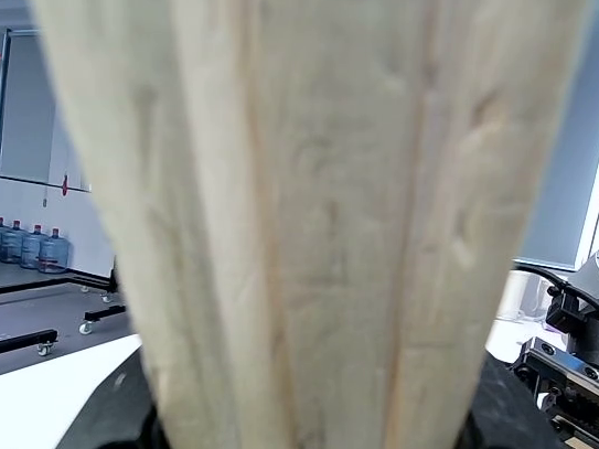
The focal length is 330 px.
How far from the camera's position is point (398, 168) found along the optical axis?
0.134 feet

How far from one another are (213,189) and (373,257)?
2.2cm

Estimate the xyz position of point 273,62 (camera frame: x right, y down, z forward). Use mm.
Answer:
(-3, -17, 38)

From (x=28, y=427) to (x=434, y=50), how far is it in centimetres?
39.2

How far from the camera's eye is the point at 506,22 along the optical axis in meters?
0.036

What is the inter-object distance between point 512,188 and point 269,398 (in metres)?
0.046

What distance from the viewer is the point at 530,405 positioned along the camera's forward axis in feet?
0.177

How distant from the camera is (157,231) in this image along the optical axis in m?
0.045

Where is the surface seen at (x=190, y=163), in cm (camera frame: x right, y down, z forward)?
(-1.3, -0.7, 4.2)

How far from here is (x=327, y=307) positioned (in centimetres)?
4.6

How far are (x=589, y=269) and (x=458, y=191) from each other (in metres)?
0.296

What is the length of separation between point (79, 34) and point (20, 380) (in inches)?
17.53

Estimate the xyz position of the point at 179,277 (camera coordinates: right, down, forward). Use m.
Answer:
(-0.016, 0.007, 0.047)

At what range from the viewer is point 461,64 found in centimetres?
3.8

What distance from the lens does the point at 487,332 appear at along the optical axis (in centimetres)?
4.7

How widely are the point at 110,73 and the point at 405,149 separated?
0.034 meters

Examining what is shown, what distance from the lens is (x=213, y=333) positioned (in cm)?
4.8

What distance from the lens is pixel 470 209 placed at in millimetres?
42
